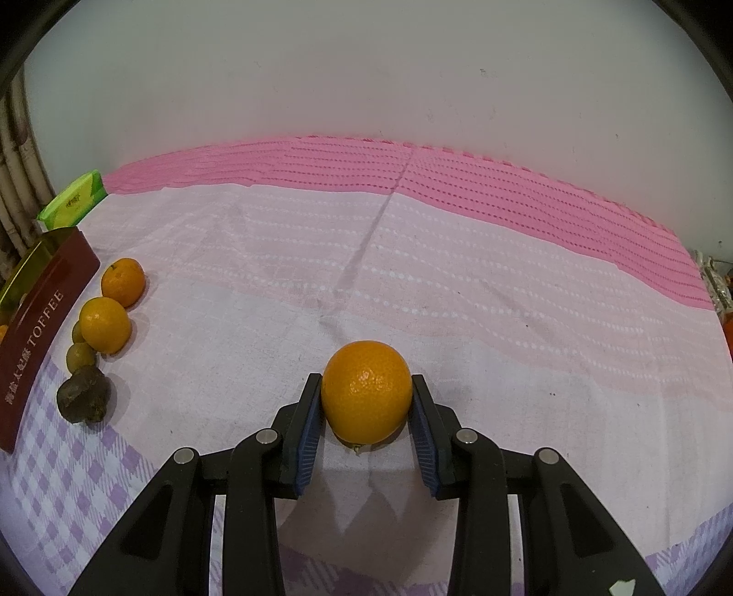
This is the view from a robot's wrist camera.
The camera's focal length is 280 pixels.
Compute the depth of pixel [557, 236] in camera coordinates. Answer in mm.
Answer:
204 millimetres
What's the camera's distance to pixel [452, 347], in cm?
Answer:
13.6 centimetres
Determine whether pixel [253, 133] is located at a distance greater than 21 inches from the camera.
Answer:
no
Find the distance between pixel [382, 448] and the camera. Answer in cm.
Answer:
10.7 centimetres
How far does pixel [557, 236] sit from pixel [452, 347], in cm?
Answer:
16.9 centimetres
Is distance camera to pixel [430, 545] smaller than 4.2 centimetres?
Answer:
no
